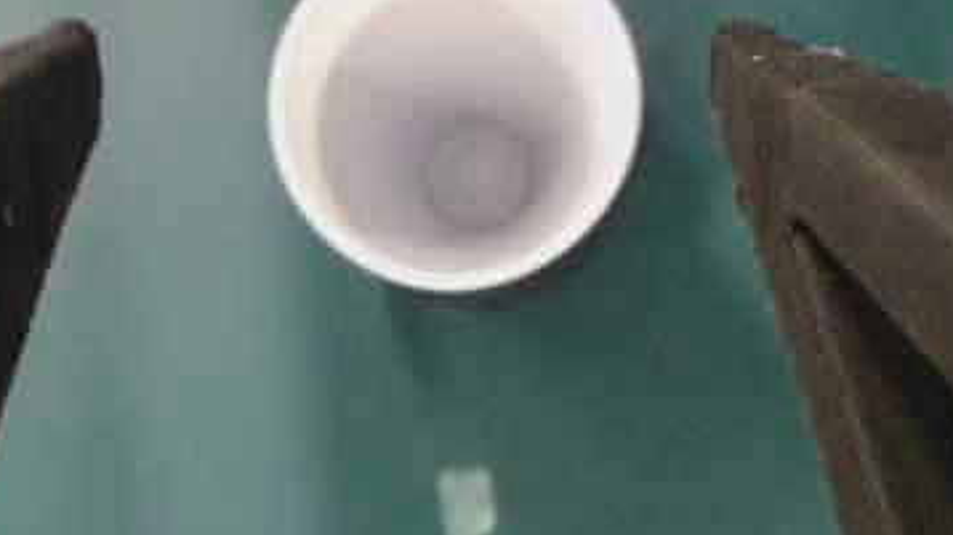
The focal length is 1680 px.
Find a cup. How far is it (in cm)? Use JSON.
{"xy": [453, 83], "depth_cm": 40.8}
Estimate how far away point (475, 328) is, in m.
0.424
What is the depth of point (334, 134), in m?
0.377
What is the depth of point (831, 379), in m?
0.105
